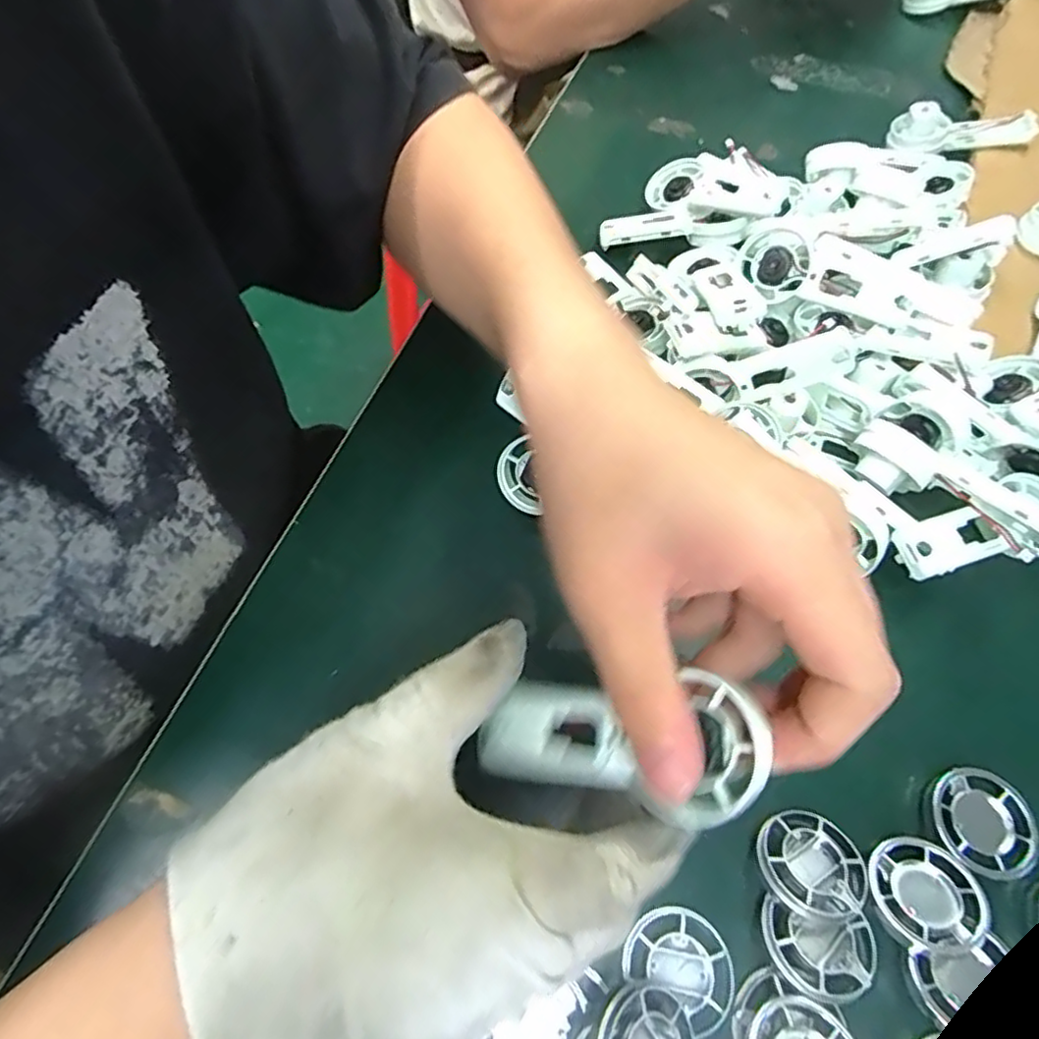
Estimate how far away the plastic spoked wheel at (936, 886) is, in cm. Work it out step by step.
Opposite edges: (871, 893), (985, 893)
True size: about 4.2 cm
Size in the image = 985 - 871 = 114 px
Focal length: about 640 px
Distance from the camera = focal length * true size / size in the image = 640 * 4.2 / 114 = 23.6 cm
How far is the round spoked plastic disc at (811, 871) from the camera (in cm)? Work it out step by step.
Opposite edges: (757, 864), (865, 864)
True size: about 4.1 cm
Size in the image = 865 - 757 = 108 px
Distance from the camera = focal length * true size / size in the image = 640 * 4.1 / 108 = 24.3 cm
